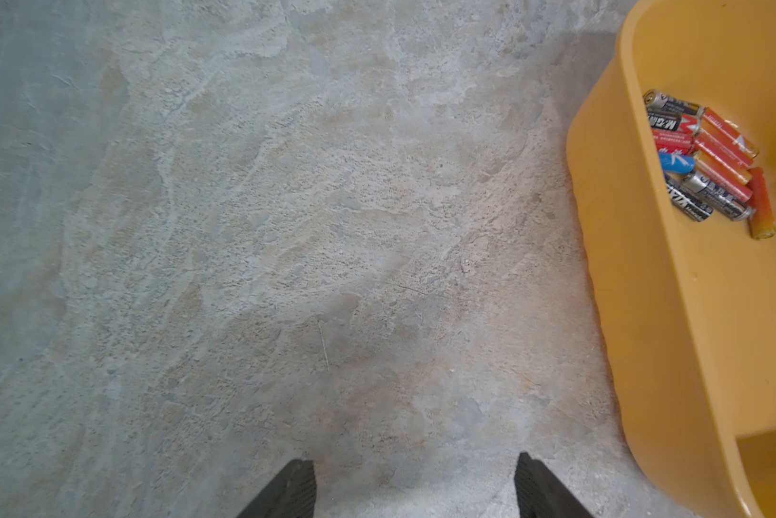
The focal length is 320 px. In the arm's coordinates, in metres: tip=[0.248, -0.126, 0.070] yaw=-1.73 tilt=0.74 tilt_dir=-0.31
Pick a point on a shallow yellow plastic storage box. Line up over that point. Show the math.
Shallow yellow plastic storage box: at (745, 328)
Where the gripper would land: (403, 432)
Error right in the picture ≈ 0.200 m
Error up in the picture ≈ 0.050 m
Picture right, in the arm's axes = (cos(yaw), sin(yaw)) = (cos(-1.73), sin(-1.73)) = (-0.159, -0.987)
Picture up, in the arm's axes = (-sin(yaw), cos(yaw)) = (0.987, -0.159)
Move = error right × picture right + error up × picture up = 0.200 × (-0.159, -0.987) + 0.050 × (0.987, -0.159) = (0.018, -0.205) m
Target = tip + move = (0.248, -0.126) + (0.018, -0.205) = (0.266, -0.331) m
Length of the move = √(0.018² + (-0.205)²) = 0.206 m
Lined up before the move (within 0.02 m)? 0.206 ≥ 0.02, so no
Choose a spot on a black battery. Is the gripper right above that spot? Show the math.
Black battery: at (698, 185)
Where the gripper would land: (403, 432)
Error right in the picture ≈ 0.180 m
Error up in the picture ≈ 0.131 m
Picture right, in the arm's axes = (cos(yaw), sin(yaw)) = (cos(-1.73), sin(-1.73)) = (-0.159, -0.987)
Picture up, in the arm's axes = (-sin(yaw), cos(yaw)) = (0.987, -0.159)
Move = error right × picture right + error up × picture up = 0.180 × (-0.159, -0.987) + 0.131 × (0.987, -0.159) = (0.101, -0.198) m
Target = tip + move = (0.248, -0.126) + (0.101, -0.198) = (0.349, -0.324) m
Length of the move = √(0.101² + (-0.198)²) = 0.222 m
Lined up (within 0.02 m)? 0.222 ≥ 0.02, so no
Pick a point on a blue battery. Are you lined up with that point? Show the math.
Blue battery: at (675, 163)
Where the gripper would land: (403, 432)
Error right in the picture ≈ 0.165 m
Error up in the picture ≈ 0.143 m
Picture right, in the arm's axes = (cos(yaw), sin(yaw)) = (cos(-1.73), sin(-1.73)) = (-0.159, -0.987)
Picture up, in the arm's axes = (-sin(yaw), cos(yaw)) = (0.987, -0.159)
Move = error right × picture right + error up × picture up = 0.165 × (-0.159, -0.987) + 0.143 × (0.987, -0.159) = (0.115, -0.186) m
Target = tip + move = (0.248, -0.126) + (0.115, -0.186) = (0.363, -0.312) m
Length of the move = √(0.115² + (-0.186)²) = 0.219 m
Lined up (within 0.02 m)? 0.219 ≥ 0.02, so no
